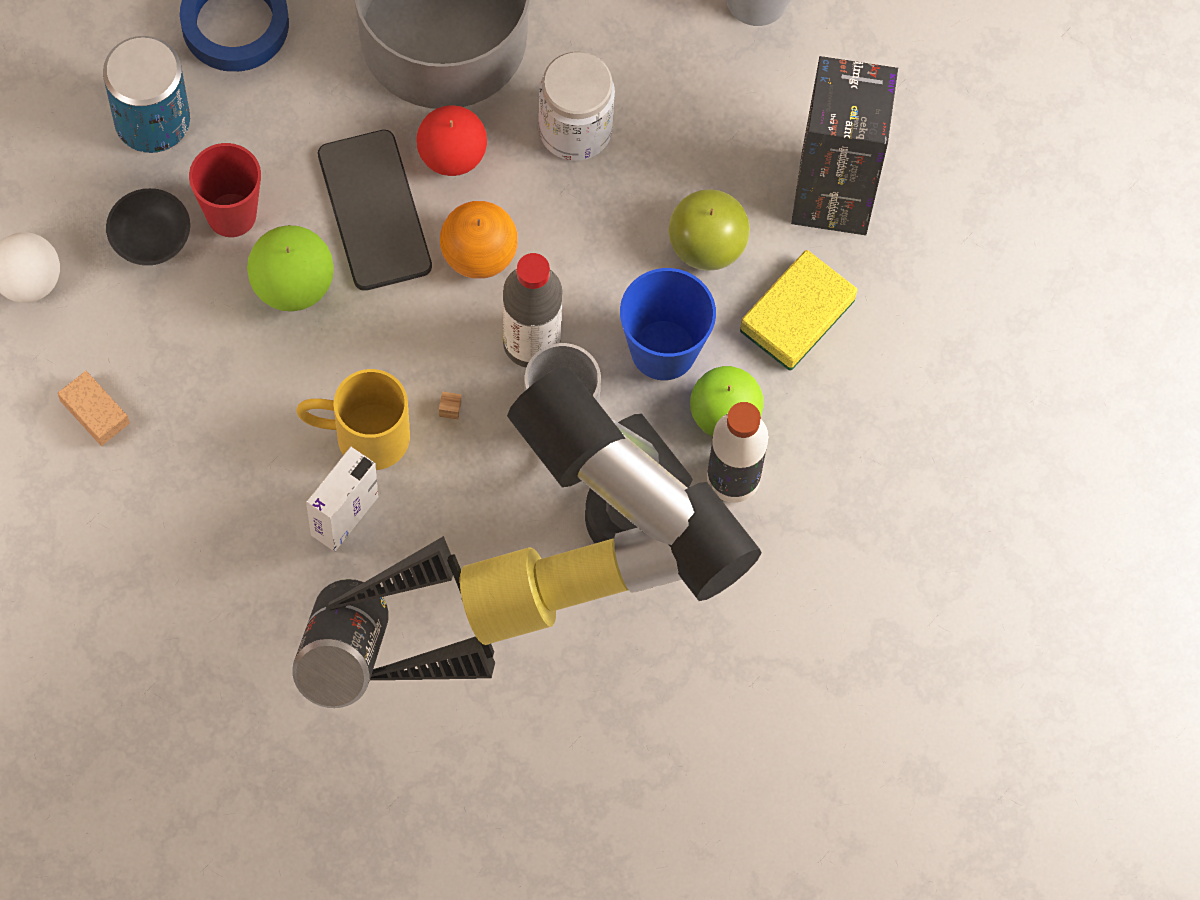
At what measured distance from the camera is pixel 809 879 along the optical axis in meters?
3.156

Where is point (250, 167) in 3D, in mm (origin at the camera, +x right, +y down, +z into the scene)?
(-332, -268, 3321)

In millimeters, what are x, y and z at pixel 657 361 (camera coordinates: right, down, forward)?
(54, -82, 3259)

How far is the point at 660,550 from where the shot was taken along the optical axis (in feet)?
9.604

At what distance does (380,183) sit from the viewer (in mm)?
3384

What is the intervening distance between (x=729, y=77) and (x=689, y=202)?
184 mm

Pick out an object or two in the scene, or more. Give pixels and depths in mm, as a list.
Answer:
- box (844, 145): 3215 mm
- cup (227, 187): 3370 mm

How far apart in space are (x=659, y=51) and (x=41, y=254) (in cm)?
64.1

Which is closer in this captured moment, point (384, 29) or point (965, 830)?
point (965, 830)

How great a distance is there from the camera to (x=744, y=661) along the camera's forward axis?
322.8 centimetres

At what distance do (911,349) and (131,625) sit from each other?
78.3cm

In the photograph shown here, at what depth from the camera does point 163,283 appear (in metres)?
3.349

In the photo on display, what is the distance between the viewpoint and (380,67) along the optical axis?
3.394 meters

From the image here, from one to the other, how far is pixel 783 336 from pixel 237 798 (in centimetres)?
67.3

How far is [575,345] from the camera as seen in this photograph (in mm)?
3252

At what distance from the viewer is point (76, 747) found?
10.438 ft
